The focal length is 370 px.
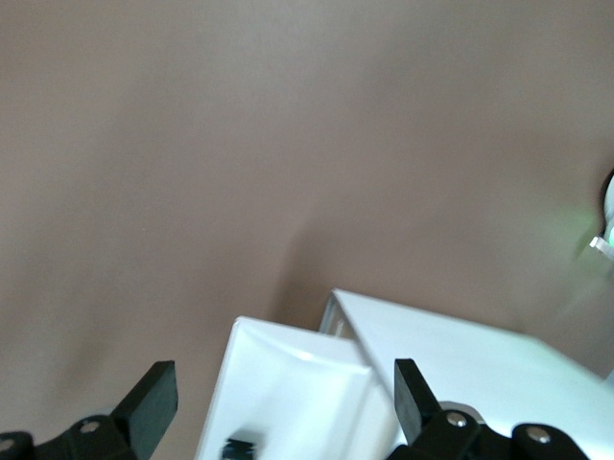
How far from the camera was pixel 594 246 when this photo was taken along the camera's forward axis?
59.1 centimetres

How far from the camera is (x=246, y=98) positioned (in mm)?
467

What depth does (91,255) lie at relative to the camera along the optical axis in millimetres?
478

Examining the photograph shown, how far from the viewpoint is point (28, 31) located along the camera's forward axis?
16.47 inches

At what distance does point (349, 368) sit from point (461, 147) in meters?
0.344

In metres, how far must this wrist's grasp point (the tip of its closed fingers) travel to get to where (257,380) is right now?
0.253

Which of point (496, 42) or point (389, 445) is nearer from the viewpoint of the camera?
point (389, 445)

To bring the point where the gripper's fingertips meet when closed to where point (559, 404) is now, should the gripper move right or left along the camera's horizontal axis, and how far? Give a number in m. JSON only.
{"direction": "right", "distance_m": 0.262}

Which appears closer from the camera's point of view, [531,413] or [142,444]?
[142,444]

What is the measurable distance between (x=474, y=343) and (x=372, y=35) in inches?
16.51

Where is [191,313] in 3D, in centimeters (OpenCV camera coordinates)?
(-16.3, 11.4, 51.2)

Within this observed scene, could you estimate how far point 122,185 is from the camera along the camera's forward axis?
466 millimetres

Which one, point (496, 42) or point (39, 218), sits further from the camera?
point (496, 42)

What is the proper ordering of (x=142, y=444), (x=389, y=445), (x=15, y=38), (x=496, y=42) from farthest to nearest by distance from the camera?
(x=496, y=42) > (x=15, y=38) > (x=389, y=445) > (x=142, y=444)

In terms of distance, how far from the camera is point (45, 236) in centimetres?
46.5

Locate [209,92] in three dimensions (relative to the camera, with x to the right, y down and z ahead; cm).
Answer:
(-12.4, -17.3, 46.0)

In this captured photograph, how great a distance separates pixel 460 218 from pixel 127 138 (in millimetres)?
465

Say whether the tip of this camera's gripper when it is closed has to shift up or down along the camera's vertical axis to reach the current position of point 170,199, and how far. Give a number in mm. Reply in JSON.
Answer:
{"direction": "up", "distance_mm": 101}

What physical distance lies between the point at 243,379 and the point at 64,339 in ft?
0.916

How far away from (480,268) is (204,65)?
19.02 inches

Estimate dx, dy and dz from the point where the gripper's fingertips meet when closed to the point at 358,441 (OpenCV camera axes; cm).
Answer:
(6.0, 15.0, 20.5)

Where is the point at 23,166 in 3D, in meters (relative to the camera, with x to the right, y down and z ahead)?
(-0.346, -0.079, 0.445)

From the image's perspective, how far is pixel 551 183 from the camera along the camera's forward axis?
0.556 meters

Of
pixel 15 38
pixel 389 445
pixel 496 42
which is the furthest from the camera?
pixel 496 42

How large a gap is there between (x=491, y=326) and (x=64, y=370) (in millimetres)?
634

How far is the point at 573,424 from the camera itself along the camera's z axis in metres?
0.337

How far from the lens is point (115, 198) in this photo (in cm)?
46.8
